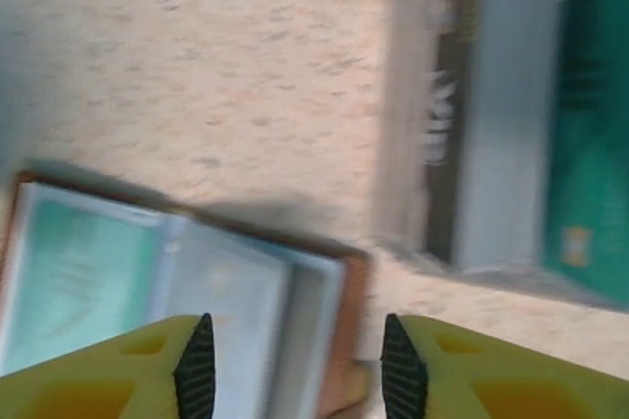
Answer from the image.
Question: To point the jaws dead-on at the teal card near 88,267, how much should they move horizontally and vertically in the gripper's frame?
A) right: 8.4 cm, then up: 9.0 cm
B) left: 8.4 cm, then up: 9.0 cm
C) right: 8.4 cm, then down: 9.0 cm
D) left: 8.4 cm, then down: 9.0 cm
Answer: D

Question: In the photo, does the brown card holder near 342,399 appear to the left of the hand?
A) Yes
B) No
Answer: B

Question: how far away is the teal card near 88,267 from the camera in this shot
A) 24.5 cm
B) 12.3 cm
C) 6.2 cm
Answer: A

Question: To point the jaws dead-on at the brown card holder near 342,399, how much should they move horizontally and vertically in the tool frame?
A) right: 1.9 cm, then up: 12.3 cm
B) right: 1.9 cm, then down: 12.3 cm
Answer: B

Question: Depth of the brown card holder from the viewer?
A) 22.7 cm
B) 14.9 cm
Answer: A

